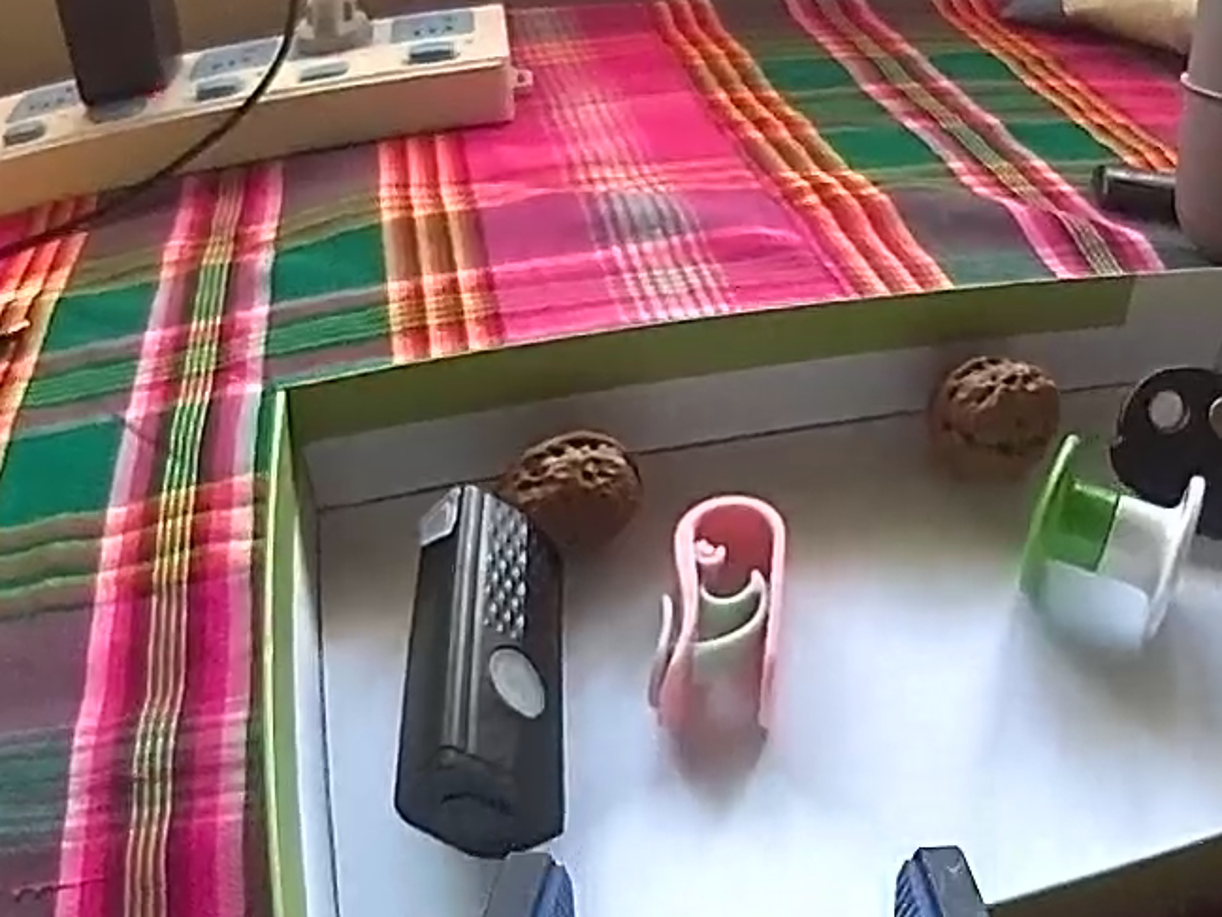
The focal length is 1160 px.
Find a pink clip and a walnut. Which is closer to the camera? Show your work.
Pink clip: pixel (723, 603), depth ≈ 21.5 cm
Walnut: pixel (995, 417), depth ≈ 24.2 cm
Depths: 21.5 < 24.2
Closer: pink clip
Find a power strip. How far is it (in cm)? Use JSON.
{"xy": [430, 66], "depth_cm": 38.2}
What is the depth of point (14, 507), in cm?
25.1
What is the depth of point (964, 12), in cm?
51.5
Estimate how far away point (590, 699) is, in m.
0.216
